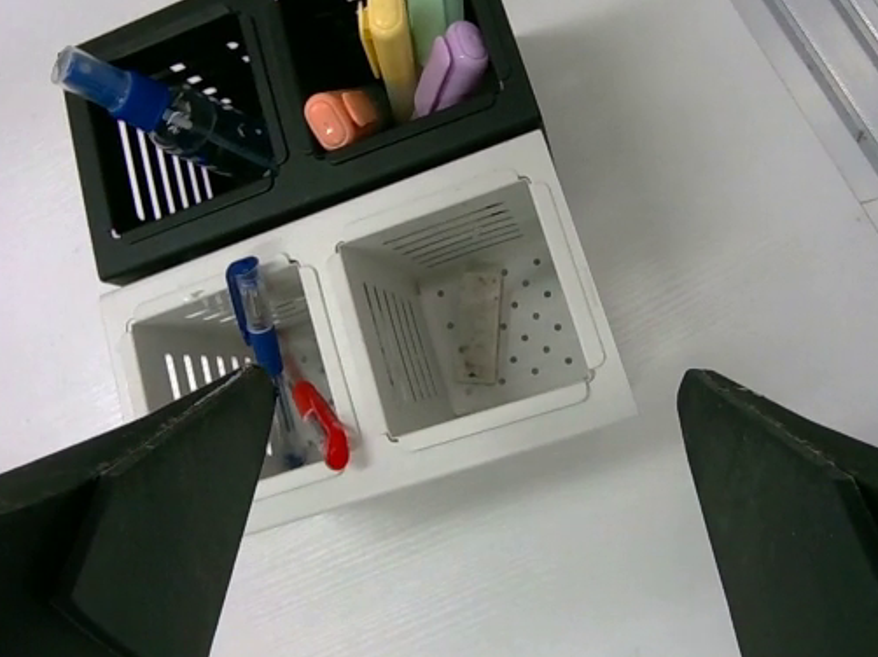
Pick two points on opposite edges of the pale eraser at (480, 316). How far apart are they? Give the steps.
Actual size ≈ 5.5 cm
Edges: (480, 271), (480, 383)
Size in pixels = 383 − 271 = 112 px
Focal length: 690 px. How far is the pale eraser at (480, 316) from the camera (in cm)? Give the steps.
Depth = focal length × actual size / size in pixels = 690 × 5.5 / 112 = 33.9 cm
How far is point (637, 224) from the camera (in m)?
0.362
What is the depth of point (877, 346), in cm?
33.2
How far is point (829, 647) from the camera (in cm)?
8.5
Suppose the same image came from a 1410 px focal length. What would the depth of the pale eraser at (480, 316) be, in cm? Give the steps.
Depth = focal length × actual size / size in pixels = 1410 × 5.5 / 112 = 69.2 cm
